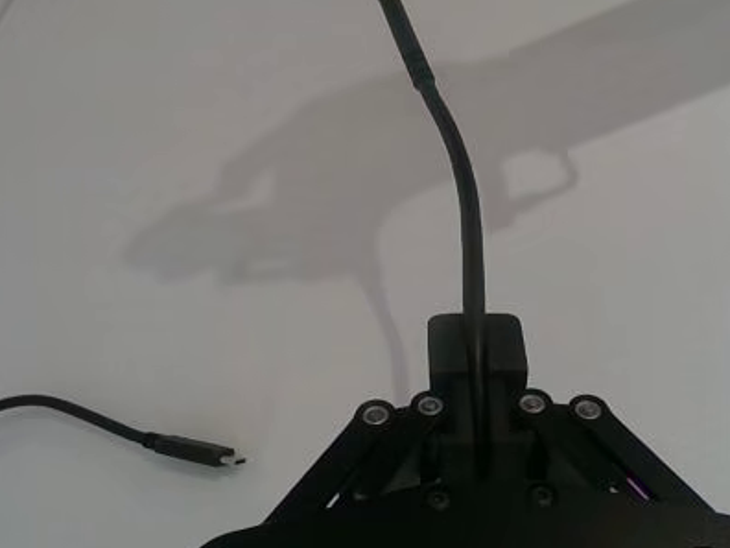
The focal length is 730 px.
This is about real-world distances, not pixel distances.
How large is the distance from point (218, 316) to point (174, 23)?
203 mm

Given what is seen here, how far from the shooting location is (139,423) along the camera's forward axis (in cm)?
29.5

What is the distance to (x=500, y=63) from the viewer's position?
1.067 feet

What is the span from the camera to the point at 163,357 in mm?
306

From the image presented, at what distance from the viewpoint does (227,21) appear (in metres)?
0.408

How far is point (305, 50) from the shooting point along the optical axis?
37.3cm

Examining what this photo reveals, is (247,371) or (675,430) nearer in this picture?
(675,430)

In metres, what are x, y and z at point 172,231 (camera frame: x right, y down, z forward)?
(-0.086, -0.019, 0.339)

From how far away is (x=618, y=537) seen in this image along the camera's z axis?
102mm

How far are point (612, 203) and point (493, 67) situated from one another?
0.092 m

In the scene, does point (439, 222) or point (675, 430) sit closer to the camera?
point (675, 430)

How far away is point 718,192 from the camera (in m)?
0.264

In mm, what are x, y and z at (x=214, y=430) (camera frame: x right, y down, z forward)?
(-56, 59, 283)

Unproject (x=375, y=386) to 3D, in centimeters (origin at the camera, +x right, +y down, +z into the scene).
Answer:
(0.4, 4.1, 27.0)

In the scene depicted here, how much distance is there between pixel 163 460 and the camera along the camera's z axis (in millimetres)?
287

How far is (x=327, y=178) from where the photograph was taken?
12.82 inches

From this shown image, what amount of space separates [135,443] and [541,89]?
222 mm

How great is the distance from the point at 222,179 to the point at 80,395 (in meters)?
0.111

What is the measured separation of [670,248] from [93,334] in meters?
0.240

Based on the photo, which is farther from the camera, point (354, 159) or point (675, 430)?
point (354, 159)

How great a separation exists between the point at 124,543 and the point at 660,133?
25.8 centimetres
